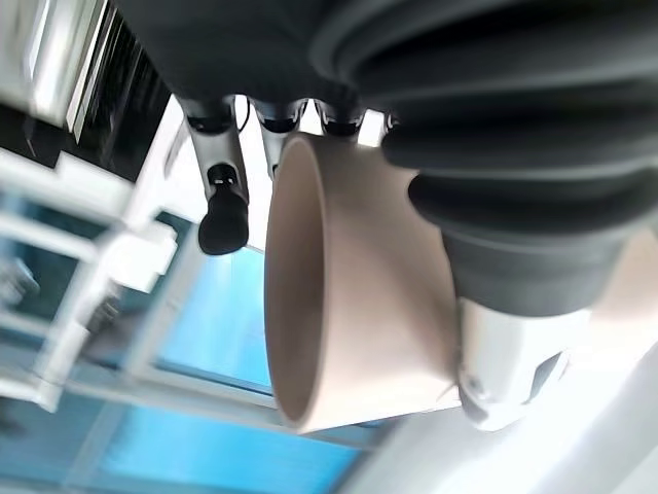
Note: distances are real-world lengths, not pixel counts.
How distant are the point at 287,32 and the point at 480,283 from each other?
61 millimetres

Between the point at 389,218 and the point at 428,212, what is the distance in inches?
0.90

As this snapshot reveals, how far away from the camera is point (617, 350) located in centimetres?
11.4

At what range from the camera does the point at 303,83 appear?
77 mm

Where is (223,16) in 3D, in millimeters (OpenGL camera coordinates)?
(-21, 48, -61)

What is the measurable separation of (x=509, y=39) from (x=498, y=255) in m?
0.034

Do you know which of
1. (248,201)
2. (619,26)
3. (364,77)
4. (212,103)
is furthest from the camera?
(248,201)

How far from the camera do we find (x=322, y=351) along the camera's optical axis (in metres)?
0.079

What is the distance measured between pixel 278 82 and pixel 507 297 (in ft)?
0.230

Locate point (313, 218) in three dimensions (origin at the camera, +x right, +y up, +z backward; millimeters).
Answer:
(-10, 22, -144)

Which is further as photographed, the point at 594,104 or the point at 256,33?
the point at 256,33

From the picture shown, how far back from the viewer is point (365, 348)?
0.081 metres

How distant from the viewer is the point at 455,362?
0.088m

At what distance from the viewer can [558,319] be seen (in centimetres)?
6.4

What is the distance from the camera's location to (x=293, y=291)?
0.153m

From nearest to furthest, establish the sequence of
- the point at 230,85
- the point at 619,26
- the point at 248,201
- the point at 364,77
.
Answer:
the point at 619,26, the point at 364,77, the point at 230,85, the point at 248,201

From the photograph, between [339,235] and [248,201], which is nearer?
[339,235]

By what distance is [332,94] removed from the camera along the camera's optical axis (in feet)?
0.276

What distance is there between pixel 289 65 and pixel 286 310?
0.343 feet

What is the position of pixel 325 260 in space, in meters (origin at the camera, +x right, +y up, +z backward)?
(-0.002, 0.002, -0.080)

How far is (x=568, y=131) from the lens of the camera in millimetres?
43
